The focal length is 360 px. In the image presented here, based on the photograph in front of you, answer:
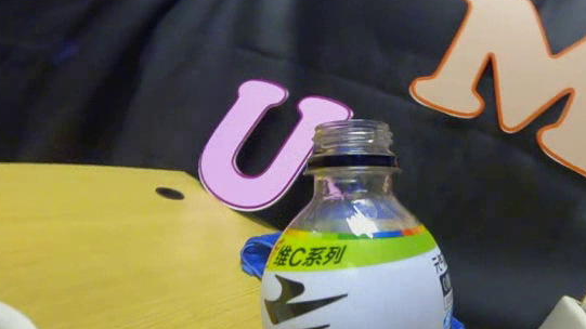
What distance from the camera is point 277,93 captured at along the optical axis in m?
0.711

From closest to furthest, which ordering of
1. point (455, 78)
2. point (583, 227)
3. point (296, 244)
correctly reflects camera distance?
point (296, 244), point (583, 227), point (455, 78)

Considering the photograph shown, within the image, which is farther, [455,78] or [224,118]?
[224,118]

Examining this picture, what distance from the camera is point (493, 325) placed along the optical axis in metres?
0.432

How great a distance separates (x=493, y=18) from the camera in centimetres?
50.9

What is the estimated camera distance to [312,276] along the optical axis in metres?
0.081

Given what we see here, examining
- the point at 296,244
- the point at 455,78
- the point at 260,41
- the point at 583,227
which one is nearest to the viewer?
the point at 296,244

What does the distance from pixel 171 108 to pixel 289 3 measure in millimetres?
380

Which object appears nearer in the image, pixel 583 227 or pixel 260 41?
pixel 583 227

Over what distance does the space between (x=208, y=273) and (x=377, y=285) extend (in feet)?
1.302

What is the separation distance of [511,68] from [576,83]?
0.114 m

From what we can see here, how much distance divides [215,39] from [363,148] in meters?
0.787

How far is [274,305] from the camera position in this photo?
85 millimetres

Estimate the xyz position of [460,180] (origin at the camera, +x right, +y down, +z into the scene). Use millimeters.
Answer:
(262, 19, 507)

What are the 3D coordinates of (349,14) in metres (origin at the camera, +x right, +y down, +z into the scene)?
(0.094, -0.359, 0.661)

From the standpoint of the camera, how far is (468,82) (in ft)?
1.709

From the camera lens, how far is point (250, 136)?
2.409 ft

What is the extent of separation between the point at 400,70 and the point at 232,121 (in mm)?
361

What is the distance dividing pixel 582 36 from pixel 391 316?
2.153 feet

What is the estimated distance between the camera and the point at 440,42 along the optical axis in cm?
56.0

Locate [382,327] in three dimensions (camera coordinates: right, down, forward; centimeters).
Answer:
(2.1, 4.5, 7.4)

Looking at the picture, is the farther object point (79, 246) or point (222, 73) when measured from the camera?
point (222, 73)

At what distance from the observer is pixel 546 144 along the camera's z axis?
44.0 centimetres
